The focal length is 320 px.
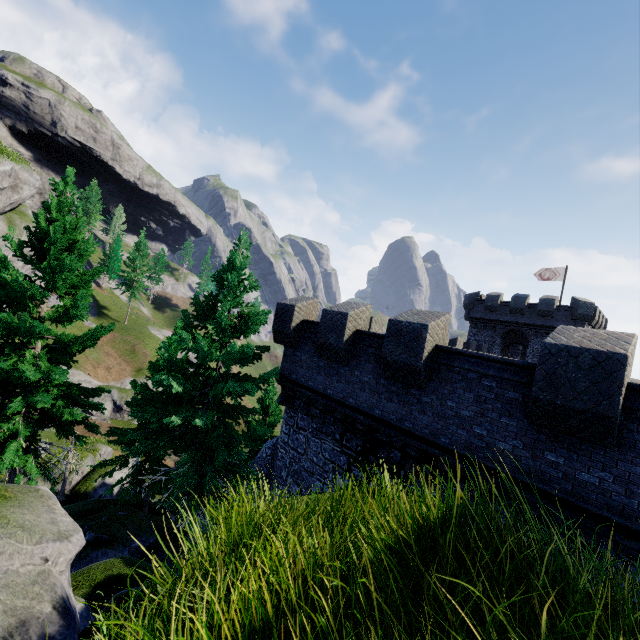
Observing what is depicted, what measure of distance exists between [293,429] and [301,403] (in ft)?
3.94

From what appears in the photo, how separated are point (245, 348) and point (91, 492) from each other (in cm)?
1886

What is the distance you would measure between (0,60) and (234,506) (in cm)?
10275

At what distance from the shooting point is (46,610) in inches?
139

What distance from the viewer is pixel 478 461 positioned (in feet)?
25.5

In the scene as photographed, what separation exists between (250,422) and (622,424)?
25261mm

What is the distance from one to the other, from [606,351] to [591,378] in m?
0.57

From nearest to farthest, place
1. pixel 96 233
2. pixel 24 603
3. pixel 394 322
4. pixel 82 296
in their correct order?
pixel 24 603 → pixel 394 322 → pixel 82 296 → pixel 96 233

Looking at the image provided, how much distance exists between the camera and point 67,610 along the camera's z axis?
3727 mm

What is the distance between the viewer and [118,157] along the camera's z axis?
2749 inches

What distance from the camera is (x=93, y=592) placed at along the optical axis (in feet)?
20.7

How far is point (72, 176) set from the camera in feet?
37.6

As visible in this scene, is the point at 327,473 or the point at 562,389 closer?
the point at 562,389

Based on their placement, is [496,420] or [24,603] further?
[496,420]

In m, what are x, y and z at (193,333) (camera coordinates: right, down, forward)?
(-5.01, 0.53, 12.66)

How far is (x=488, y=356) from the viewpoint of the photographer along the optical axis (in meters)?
8.02

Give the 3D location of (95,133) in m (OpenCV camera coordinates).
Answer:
(-45.91, -38.14, 65.44)

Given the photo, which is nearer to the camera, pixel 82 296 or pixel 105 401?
pixel 82 296

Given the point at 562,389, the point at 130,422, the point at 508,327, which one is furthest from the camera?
the point at 130,422

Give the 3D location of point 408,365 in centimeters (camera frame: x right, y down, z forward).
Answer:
(250, 128, 902)

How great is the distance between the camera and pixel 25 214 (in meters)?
45.8

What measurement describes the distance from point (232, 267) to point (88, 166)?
77569 mm

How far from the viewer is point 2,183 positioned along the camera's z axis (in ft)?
105
